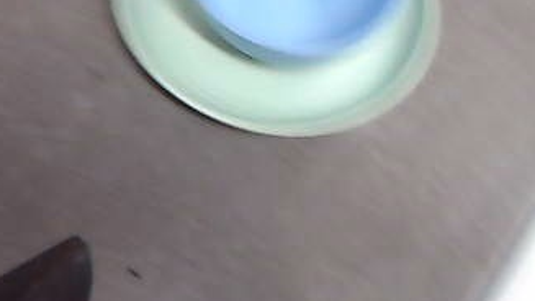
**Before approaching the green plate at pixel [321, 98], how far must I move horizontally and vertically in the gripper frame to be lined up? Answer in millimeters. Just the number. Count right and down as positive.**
-30, 103

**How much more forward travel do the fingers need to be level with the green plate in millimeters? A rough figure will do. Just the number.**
320

